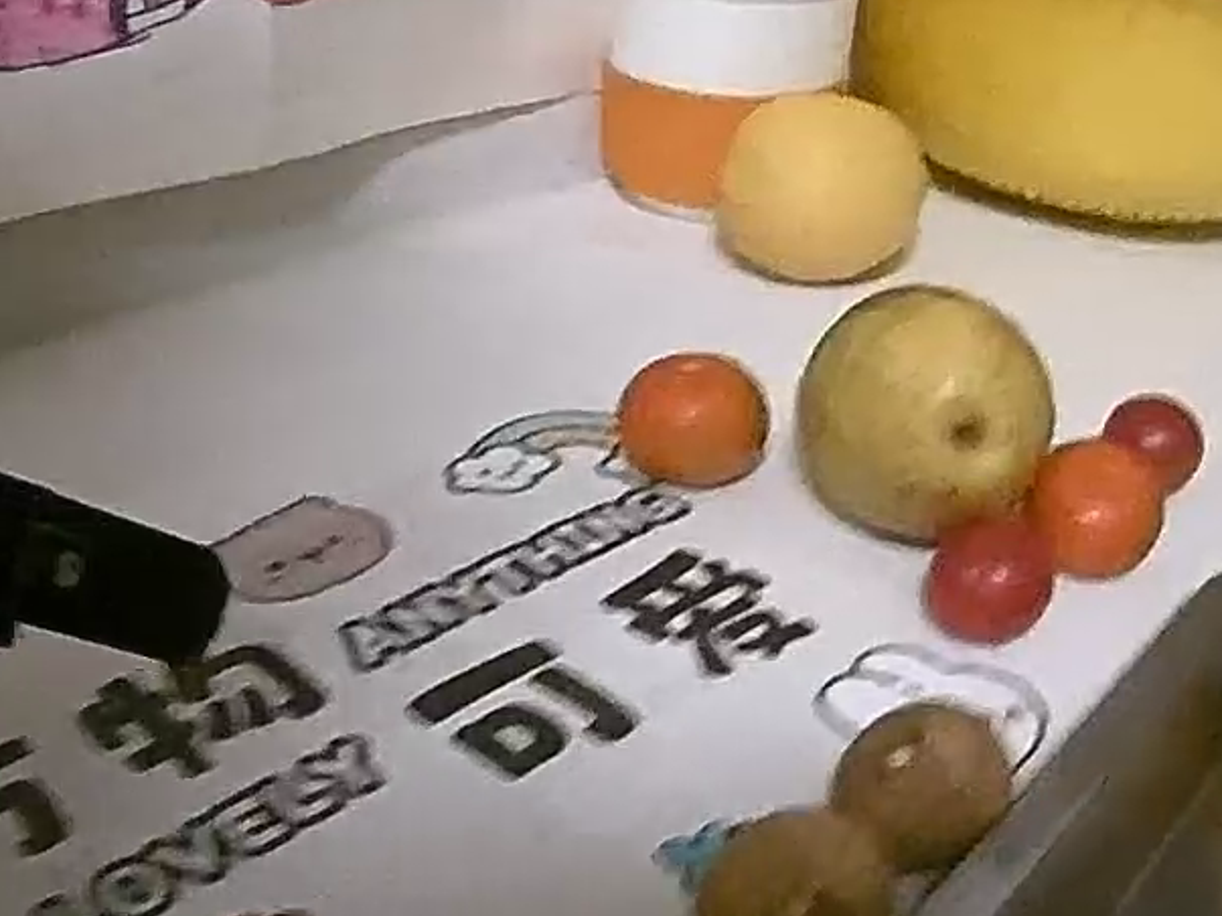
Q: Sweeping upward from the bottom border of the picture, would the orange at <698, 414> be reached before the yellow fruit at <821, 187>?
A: yes
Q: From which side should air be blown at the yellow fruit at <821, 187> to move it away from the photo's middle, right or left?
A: left
